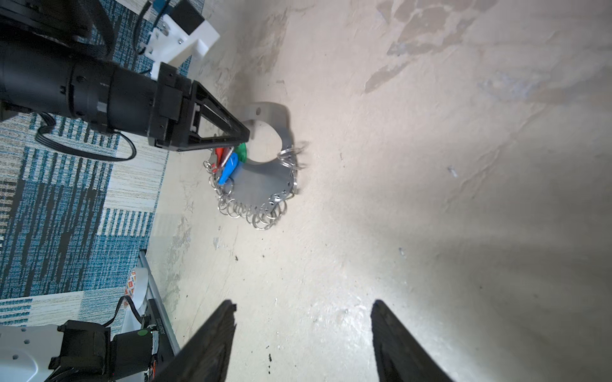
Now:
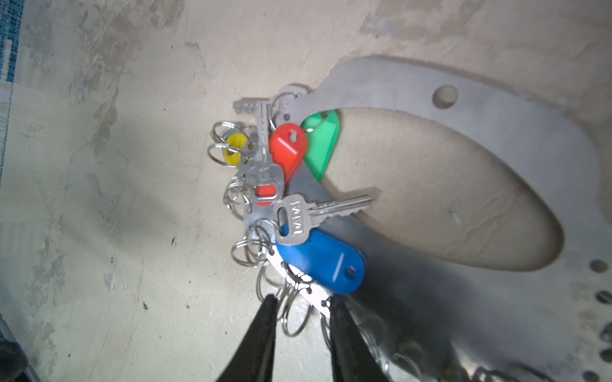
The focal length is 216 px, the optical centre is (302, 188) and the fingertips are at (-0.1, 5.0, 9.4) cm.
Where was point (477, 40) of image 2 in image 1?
[470, 45]
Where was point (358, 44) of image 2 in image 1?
[385, 63]
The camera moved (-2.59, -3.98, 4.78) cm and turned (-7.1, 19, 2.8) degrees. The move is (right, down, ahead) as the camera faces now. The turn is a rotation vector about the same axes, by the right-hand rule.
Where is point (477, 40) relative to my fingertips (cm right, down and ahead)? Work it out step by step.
In image 1: (470, 45)
Lens distortion: small
Corrected for the turn = (470, 45) rotated by (7.1, -19, -2.8) degrees = (378, 27)
Disparity in x = 378 - 477 = -99 px
Pixels from centre = 378 - 302 = 76 px
Depth = (focal length · move right - pixels from centre · move ahead) / disparity = (216 · (-2.59) - 76 · 4.78) / (-99) = (-559.44 - 363.28) / (-99) = -922.72 / (-99) = 9.3 cm
Right of the camera ≈ 7.6 cm
Down from the camera ≈ -6.0 cm
From the fingertips = (right, down, depth) - fingertips = (7.6, -6.0, 9.3) - (-0.1, 5.0, 9.4) = (7.7, -11.0, -0.1) cm
Would closing now pinch that exact spot? no
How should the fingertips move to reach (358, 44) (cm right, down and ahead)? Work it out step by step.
In image 1: (385, 63)
Lens distortion: small
Corrected for the turn = (385, 63) rotated by (7.1, -19, -2.8) degrees = (306, 32)
Disparity in x = 306 - 358 = -52 px
Pixels from centre = 306 - 302 = 4 px
Depth = (focal length · move right - pixels from centre · move ahead) / disparity = (216 · (-2.59) - 4 · 4.78) / (-52) = (-559.44 - 19.12) / (-52) = -578.56 / (-52) = 11.1 cm
Right of the camera ≈ 2.9 cm
Down from the camera ≈ -6.9 cm
From the fingertips = (right, down, depth) - fingertips = (2.9, -6.9, 11.1) - (-0.1, 5.0, 9.4) = (3.0, -11.9, 1.7) cm
Would closing now pinch that exact spot? no
